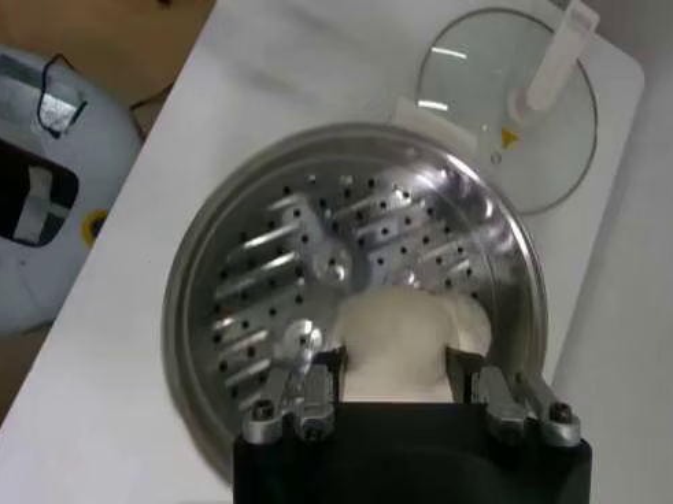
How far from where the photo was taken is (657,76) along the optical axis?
70.5 centimetres

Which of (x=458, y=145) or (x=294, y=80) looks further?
(x=294, y=80)

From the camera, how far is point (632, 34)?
32.49 inches

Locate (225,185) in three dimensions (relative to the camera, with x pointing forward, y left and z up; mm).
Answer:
(339, 80, 48)

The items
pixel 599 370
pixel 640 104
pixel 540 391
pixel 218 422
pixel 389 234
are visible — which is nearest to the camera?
pixel 540 391

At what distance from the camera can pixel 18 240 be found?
94.2 centimetres

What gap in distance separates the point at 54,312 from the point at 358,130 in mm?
872

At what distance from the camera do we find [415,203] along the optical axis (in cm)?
42.1

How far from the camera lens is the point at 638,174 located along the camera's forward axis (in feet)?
2.133

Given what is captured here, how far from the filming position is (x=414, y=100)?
60.2 centimetres

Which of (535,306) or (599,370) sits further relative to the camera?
(599,370)

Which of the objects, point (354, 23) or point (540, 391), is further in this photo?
point (354, 23)

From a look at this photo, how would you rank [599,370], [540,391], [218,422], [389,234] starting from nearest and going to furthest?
[540,391], [218,422], [389,234], [599,370]

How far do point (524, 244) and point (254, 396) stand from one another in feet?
0.849

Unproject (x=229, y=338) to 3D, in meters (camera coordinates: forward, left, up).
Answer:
(0.384, 0.088, -0.072)

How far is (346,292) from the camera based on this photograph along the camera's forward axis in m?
0.405

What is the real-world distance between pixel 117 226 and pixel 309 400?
437 mm

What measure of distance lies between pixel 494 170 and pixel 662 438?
37.0cm

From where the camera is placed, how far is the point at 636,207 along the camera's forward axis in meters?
0.622

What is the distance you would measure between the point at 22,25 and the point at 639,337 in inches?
58.54

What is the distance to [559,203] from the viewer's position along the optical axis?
638 millimetres

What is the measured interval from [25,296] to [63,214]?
7.02 inches

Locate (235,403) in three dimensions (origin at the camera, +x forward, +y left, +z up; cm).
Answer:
(38.0, 8.3, -12.5)
